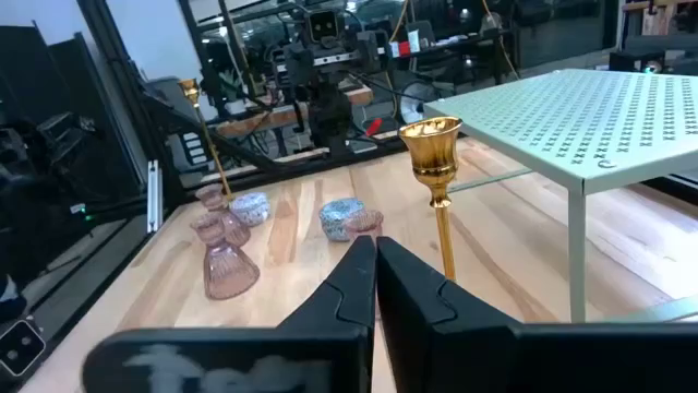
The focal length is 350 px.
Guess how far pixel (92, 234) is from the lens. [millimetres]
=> Estimated at 715 mm.
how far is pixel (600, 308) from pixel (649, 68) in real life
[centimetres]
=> The distance is about 345.3 cm.
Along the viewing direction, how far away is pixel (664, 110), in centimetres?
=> I'd estimate 27.6 cm.
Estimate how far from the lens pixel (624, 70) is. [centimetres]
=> Roughly 291.0 cm.
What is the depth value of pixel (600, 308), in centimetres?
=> 28.8 cm, roughly.
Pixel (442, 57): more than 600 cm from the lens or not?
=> No.
